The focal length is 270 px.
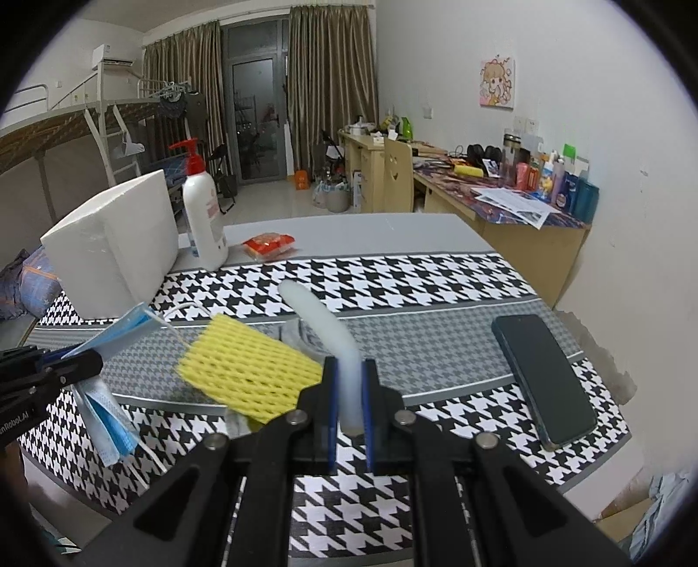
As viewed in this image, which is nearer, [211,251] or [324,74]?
[211,251]

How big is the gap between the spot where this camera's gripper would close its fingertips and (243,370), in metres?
0.087

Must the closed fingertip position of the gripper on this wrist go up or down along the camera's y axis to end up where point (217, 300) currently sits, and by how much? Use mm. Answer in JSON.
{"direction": "up", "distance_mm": 33}

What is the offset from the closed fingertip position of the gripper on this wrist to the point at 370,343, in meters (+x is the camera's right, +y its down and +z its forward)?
(0.020, 0.009, 0.135)

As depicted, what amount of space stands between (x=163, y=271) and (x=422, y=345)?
0.390m

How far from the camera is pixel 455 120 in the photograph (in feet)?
4.623

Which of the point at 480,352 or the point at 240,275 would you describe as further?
the point at 240,275

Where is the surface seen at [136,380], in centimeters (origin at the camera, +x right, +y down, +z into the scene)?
(-22.9, 9.0, 21.0)

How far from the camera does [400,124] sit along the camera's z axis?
2.369 metres

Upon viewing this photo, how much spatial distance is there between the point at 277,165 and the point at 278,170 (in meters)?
0.093

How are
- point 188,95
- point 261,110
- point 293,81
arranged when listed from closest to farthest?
point 188,95, point 293,81, point 261,110

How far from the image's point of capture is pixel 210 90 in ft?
7.936

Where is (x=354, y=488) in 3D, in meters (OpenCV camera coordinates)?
(0.003, 0.134, 0.154)

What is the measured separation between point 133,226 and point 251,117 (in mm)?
3827

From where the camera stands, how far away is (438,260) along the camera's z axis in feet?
1.283

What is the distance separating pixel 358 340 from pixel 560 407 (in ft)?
0.706

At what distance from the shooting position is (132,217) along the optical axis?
256mm

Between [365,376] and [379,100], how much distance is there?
3829 mm

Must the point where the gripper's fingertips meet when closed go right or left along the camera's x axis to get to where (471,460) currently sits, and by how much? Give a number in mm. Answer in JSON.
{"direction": "right", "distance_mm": 32}

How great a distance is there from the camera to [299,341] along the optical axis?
0.233m

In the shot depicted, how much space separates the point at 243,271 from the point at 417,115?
236.8cm

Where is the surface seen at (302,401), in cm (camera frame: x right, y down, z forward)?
(-1.6, 3.7, 8.9)

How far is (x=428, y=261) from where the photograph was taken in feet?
1.267

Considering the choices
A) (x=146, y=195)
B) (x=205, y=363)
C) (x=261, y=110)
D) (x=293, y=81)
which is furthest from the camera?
(x=261, y=110)

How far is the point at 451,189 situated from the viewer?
0.726m

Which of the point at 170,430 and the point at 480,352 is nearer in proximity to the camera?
the point at 170,430

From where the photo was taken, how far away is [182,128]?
2.617m
